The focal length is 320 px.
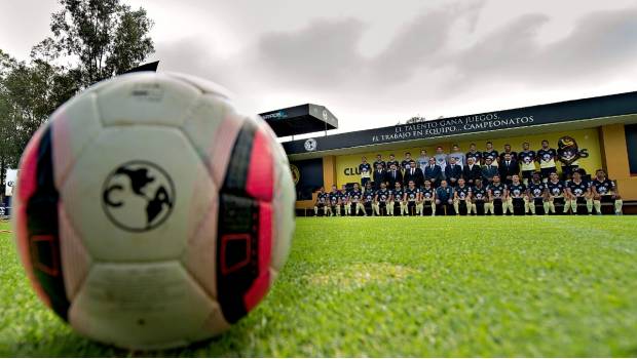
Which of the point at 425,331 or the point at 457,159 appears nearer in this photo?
the point at 425,331

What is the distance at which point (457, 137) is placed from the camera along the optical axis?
13.7 metres

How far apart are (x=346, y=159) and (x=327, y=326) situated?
641 inches

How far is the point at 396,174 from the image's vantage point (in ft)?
47.0

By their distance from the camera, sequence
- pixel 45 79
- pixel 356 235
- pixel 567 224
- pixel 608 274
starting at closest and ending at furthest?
pixel 608 274 < pixel 356 235 < pixel 567 224 < pixel 45 79

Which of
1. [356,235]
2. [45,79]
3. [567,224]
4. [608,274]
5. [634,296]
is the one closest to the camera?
[634,296]

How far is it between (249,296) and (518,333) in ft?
3.08

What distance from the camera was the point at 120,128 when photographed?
40.5 inches

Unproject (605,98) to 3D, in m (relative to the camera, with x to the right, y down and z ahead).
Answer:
(9.73, -2.73, 10.99)

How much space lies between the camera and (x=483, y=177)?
40.5 ft

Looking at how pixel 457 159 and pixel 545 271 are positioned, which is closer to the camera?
pixel 545 271

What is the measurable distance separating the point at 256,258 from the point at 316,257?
166 centimetres

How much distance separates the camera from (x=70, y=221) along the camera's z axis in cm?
99

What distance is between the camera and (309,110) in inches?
702

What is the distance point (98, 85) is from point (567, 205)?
12.3 m

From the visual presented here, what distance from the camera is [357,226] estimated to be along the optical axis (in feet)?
20.9

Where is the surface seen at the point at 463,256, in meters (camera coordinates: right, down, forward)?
(1.12, 0.60, 2.49)

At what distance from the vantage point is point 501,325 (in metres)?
1.18

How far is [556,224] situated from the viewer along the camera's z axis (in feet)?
18.0

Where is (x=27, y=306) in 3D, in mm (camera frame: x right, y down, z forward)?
(-1527, 665, 1701)

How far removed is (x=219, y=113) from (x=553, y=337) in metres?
1.37

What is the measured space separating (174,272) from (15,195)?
75 cm
